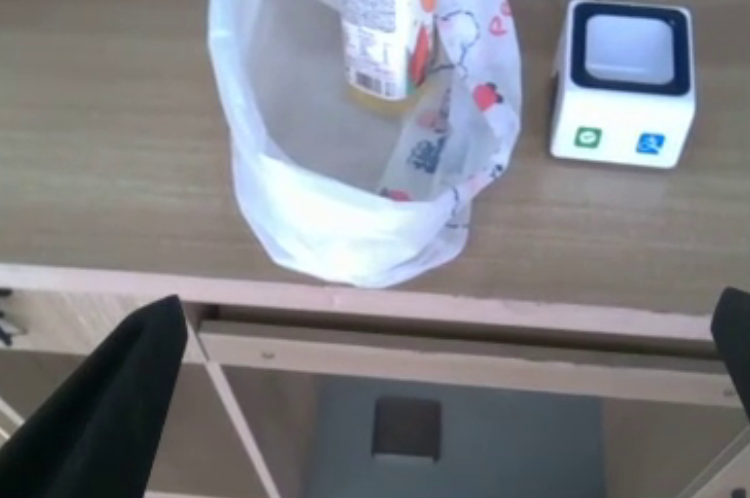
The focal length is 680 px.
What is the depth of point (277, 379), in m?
0.869
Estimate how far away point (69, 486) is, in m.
0.084
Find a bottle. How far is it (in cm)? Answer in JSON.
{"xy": [376, 64], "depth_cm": 51.6}
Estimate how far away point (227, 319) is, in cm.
57.0
